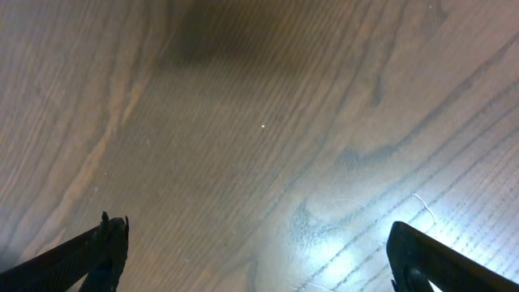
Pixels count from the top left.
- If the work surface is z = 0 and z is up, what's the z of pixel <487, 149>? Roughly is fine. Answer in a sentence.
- Relative to the work surface, the height of pixel <487, 149> is 0 centimetres.
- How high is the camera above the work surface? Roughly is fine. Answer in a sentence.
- The lens's height over the work surface is 23 centimetres.
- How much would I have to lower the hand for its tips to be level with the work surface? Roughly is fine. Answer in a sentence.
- To bring its tips level with the work surface, the hand must descend 14 centimetres.
